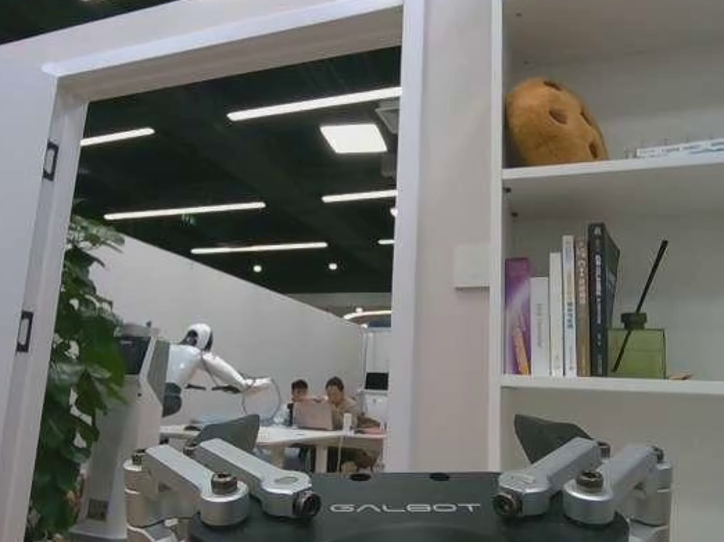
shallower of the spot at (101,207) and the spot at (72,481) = spot at (72,481)
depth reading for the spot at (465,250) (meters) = 1.15
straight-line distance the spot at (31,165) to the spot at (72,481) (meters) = 1.19
